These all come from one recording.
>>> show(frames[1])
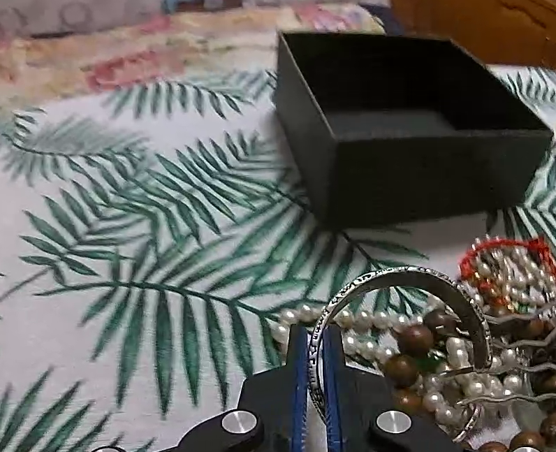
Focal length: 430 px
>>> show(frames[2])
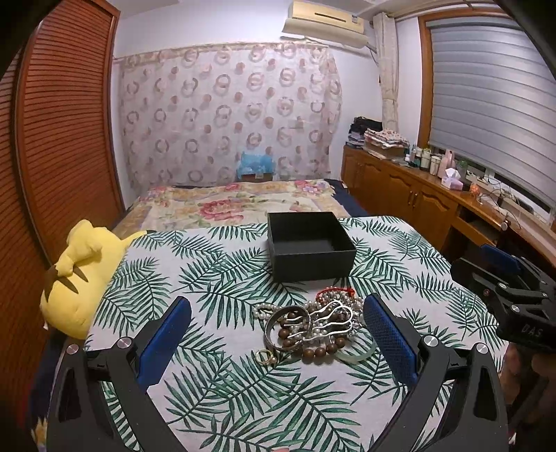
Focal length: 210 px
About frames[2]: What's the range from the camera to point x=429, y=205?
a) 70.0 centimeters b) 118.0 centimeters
b
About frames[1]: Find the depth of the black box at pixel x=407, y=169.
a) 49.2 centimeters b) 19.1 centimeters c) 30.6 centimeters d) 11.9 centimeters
b
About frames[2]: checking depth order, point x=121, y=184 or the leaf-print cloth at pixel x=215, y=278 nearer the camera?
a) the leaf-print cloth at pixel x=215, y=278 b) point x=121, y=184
a
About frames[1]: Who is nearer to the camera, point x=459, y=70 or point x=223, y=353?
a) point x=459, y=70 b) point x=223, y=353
b
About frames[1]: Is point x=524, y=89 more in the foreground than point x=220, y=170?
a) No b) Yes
a
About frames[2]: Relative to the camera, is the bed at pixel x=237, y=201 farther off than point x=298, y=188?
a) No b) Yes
a
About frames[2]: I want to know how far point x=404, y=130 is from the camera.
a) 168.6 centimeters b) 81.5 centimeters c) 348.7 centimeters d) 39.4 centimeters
a
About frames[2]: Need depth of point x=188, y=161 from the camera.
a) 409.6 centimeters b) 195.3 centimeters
b
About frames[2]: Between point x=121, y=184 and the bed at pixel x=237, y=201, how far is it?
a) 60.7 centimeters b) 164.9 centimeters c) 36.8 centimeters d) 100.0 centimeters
b
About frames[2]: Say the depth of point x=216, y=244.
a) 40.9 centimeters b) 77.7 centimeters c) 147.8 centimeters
a
